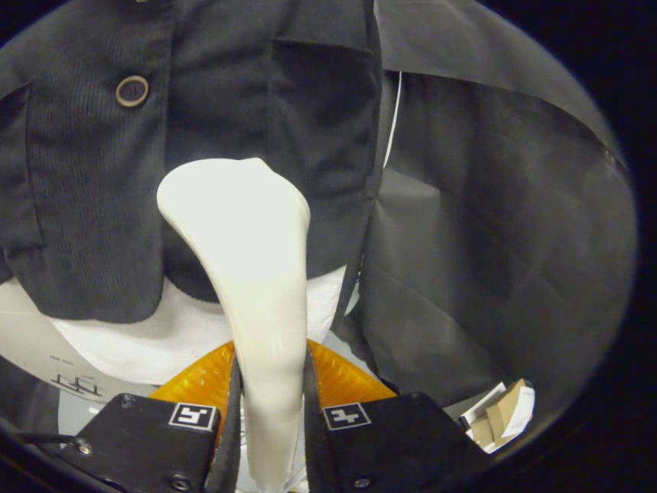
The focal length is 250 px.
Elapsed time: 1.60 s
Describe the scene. A gripper with orange fingers and black-and-white square markers holds a smooth white object that widens towards its far end. Behind it is a dark garment with a round button and some white fabric below. A large dark sheet-like surface fills the right side, with a small torn-looking piece of white and tan material near the bottom.
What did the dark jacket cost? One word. Unknown
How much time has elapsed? 1.60 s
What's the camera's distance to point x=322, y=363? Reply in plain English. Point x=322, y=363 sits about 0.110 m away.
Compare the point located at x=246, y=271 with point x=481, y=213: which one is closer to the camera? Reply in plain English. The point located at x=246, y=271 is the nearer one.
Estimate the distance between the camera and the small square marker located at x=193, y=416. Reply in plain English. Its depth is about 0.052 m.
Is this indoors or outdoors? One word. Indoors
